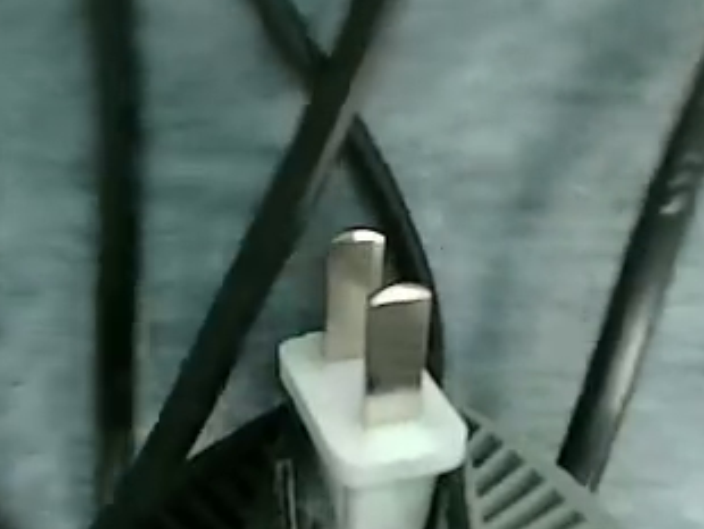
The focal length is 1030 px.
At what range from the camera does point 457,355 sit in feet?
0.395

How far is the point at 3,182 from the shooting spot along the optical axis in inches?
4.54

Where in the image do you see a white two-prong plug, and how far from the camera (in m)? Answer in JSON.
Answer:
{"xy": [369, 402], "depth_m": 0.106}

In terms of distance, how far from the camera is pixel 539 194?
0.113 m

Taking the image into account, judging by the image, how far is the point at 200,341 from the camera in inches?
4.48

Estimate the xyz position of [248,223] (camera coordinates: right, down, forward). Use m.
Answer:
(-0.012, -0.005, 0.116)

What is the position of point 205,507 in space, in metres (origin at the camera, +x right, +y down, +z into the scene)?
(-0.015, 0.025, 0.106)

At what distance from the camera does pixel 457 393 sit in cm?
12.3

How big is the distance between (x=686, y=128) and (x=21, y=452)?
0.086 metres

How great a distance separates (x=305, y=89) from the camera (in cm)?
11.0

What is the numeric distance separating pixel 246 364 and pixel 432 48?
0.046 metres

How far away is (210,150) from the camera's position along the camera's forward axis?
4.46 inches

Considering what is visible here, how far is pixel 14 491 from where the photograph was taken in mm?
129

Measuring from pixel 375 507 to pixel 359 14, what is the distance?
0.170ft

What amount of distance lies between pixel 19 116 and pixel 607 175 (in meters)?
0.064
